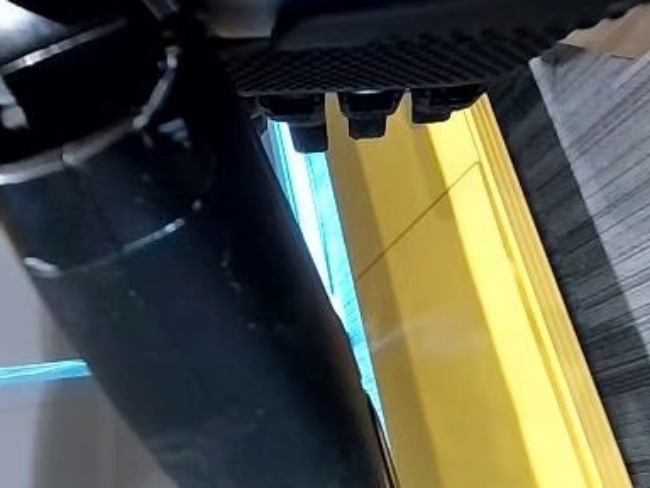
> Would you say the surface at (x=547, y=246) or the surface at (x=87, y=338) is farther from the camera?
The surface at (x=547, y=246).
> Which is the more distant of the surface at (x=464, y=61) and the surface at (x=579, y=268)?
The surface at (x=579, y=268).
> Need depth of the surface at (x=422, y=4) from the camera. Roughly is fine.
0.06 m.
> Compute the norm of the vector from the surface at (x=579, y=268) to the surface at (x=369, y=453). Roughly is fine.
0.86 m.
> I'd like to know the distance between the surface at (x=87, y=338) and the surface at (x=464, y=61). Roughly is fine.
0.07 m.
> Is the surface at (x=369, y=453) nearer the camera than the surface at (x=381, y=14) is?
No.
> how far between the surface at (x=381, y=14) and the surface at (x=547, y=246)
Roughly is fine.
0.94 m.
